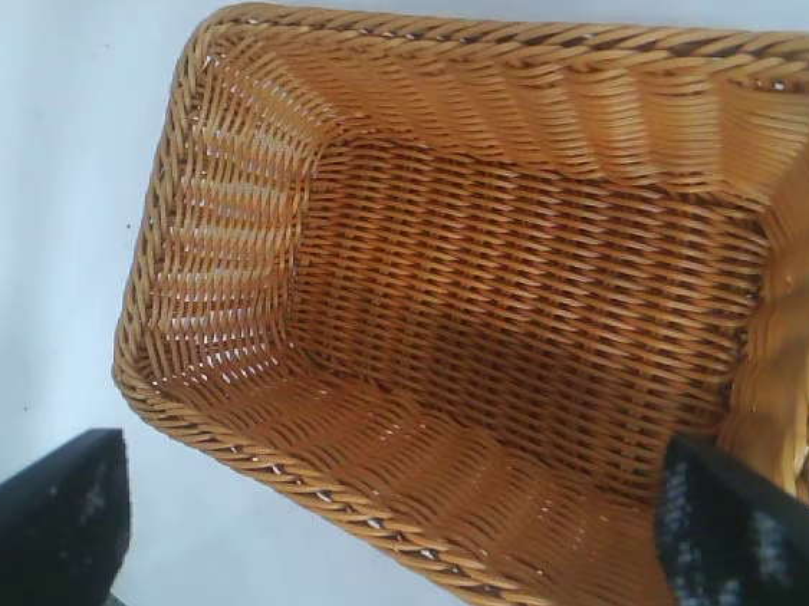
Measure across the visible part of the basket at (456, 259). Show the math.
Real size: about 19.2 cm
Opposite edges: (470, 602), (502, 24)
Size in the image = sqrt((502 - 470)^2 + (602 - 24)^2) = 579 px
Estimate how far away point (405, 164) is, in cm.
35.7
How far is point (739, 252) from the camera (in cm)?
28.0
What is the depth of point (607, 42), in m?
0.233
